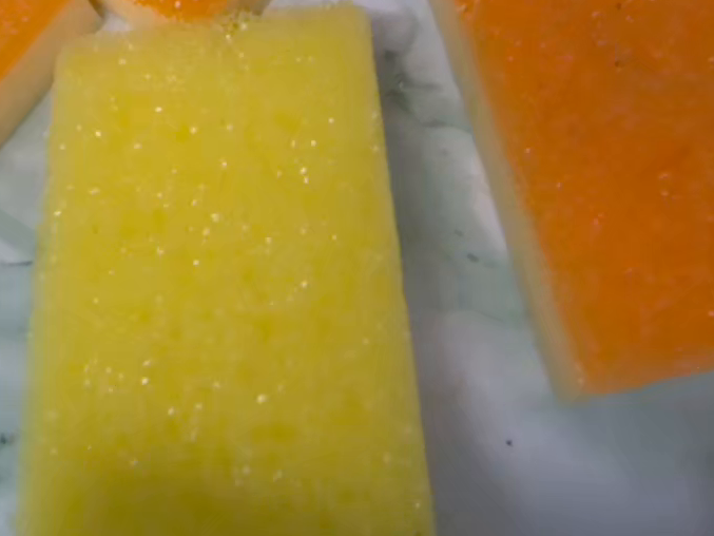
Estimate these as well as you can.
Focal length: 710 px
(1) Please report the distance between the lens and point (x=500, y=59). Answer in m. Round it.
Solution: Depth: 0.14 meters.
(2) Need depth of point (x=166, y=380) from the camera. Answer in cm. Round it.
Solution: The camera is 13 centimeters from point (x=166, y=380).
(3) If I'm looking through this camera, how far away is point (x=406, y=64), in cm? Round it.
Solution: Roughly 17 centimeters from the viewpoint.
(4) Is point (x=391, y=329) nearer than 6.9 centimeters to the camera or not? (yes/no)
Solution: no
